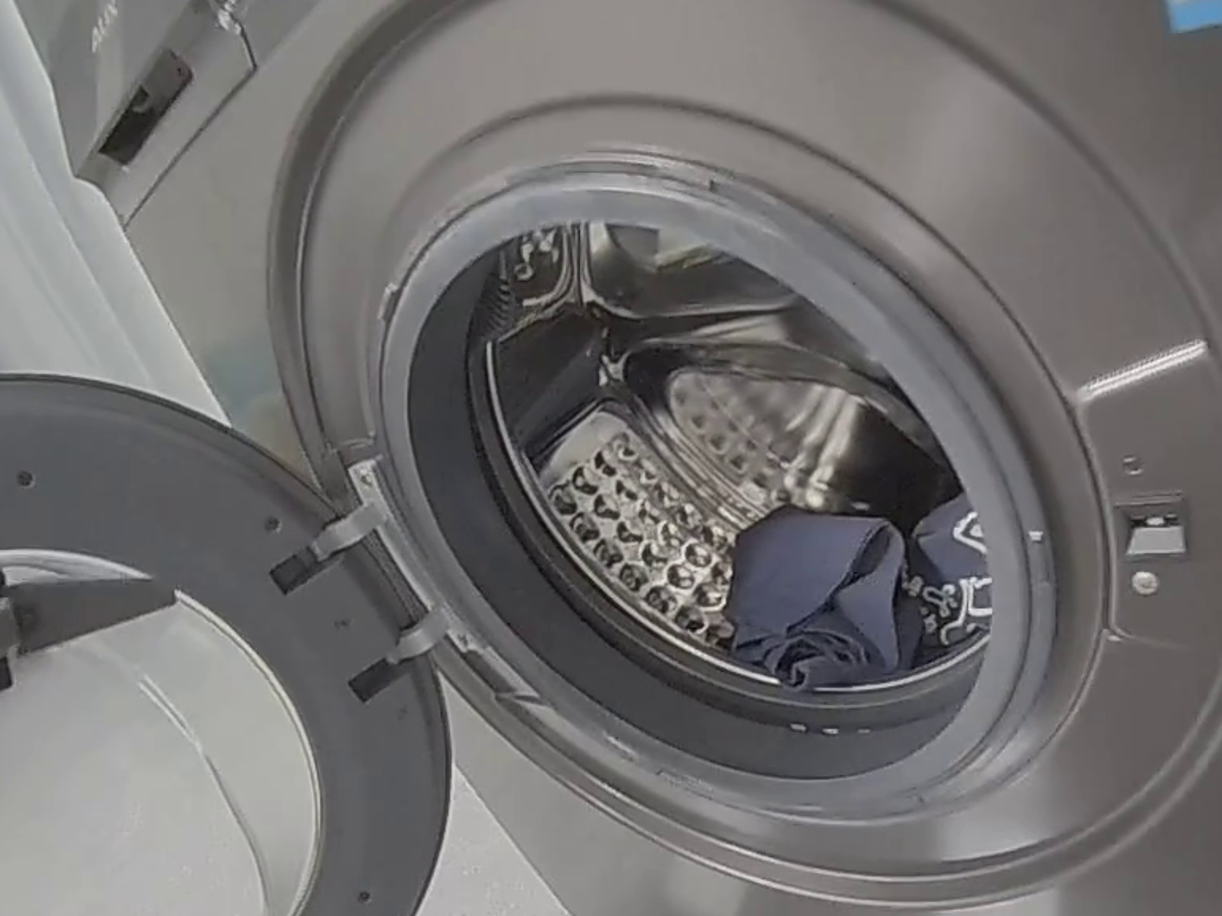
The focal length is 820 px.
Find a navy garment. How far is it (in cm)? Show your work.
Position in the image: (813, 601)
Edge pixels: (730, 590), (919, 612)
Size in pixels = sqrt((919 - 730)^2 + (612 - 590)^2) = 190 px
Real size: about 12.2 cm
Distance from the camera = focal length * real size / size in pixels = 820 * 12.2 / 190 = 52.7 cm
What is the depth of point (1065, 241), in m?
0.200
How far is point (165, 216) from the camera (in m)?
0.374
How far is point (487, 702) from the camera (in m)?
0.512
